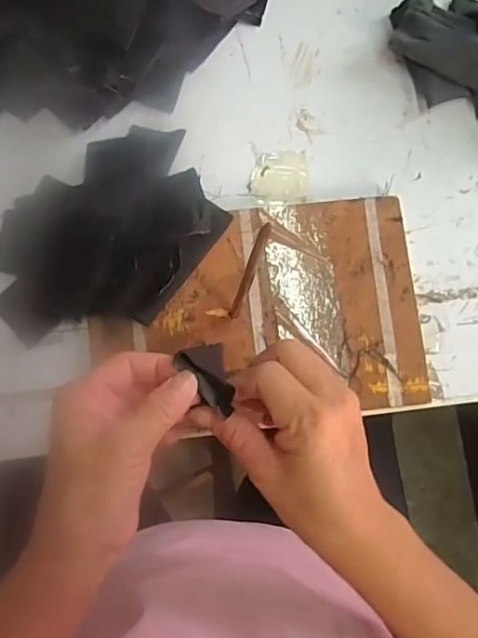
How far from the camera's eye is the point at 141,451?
0.266 meters

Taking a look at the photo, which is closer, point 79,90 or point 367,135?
point 79,90

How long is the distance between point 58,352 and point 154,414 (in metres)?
0.207

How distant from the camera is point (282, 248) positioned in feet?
1.497

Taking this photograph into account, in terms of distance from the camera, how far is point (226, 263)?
1.480 ft

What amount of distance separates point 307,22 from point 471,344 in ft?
1.075

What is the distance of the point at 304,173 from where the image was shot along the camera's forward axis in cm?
47.9

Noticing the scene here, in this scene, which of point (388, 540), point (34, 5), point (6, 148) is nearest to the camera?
point (388, 540)

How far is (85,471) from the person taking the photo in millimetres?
253

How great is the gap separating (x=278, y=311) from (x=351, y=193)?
0.419 ft

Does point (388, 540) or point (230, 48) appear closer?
point (388, 540)

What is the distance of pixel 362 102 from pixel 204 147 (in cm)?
15.2

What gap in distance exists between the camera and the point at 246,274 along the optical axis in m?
0.453

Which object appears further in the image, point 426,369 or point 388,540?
point 426,369

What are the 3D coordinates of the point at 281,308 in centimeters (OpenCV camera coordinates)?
(3.4, -1.0, 45.0)

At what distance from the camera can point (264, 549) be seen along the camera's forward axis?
41.2cm

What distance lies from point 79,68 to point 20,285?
189mm

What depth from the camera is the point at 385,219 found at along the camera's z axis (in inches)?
18.39

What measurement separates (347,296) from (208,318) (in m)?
0.117

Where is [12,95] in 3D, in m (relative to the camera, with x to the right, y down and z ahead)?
(-0.201, -0.199, 0.450)

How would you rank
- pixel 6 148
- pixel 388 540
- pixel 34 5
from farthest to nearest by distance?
pixel 6 148
pixel 34 5
pixel 388 540

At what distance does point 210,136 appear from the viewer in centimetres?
47.5

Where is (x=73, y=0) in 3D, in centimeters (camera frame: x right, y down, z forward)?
(-12.8, -24.8, 39.5)
